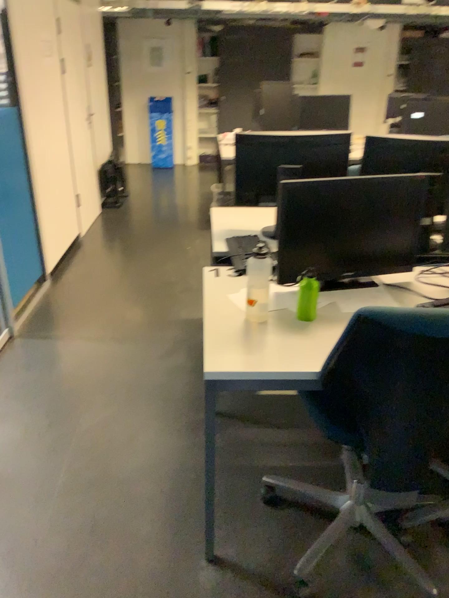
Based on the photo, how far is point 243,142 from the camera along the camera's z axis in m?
2.38

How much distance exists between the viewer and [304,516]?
1.76 meters

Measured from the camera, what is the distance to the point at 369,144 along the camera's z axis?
2.33 m

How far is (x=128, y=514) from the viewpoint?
1.80 metres

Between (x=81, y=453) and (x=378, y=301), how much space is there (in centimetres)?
136

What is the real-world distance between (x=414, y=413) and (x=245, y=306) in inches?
26.0

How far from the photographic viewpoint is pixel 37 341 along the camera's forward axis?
9.67 ft

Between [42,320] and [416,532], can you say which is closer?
[416,532]

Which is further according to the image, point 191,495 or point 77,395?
point 77,395

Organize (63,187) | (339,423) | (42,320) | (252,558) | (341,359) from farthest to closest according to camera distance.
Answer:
(63,187) → (42,320) → (252,558) → (339,423) → (341,359)

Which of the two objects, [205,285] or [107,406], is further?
[107,406]

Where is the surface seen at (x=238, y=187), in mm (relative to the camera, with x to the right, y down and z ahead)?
(73, -517, 2430)

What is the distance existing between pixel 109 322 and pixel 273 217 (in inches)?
53.1

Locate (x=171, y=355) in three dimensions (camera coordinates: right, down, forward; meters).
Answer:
(-0.30, 0.36, 2.83)

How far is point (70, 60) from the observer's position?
4.49 m

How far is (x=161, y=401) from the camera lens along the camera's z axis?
2422mm

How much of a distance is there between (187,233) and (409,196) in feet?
10.8

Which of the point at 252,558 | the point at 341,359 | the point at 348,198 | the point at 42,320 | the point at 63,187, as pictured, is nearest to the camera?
the point at 341,359

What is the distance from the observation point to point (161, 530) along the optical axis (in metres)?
1.74

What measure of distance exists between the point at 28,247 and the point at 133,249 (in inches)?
50.3

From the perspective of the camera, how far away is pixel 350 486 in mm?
1492

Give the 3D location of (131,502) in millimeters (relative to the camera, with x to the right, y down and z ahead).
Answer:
(-345, 781, 1849)

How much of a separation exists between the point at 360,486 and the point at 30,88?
3241 mm
